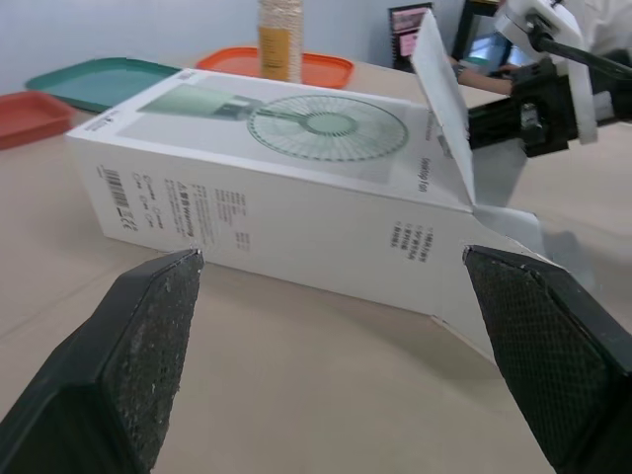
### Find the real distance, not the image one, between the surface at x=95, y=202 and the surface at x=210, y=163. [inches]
4.0 inches

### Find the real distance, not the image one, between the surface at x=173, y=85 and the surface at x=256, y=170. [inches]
5.8 inches

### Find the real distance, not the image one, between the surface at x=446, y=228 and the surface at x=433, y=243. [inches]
0.5 inches

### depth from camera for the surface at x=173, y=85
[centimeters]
30.3 centimeters

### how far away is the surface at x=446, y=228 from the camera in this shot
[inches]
8.0 inches

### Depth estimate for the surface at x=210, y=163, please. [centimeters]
21.6 centimeters

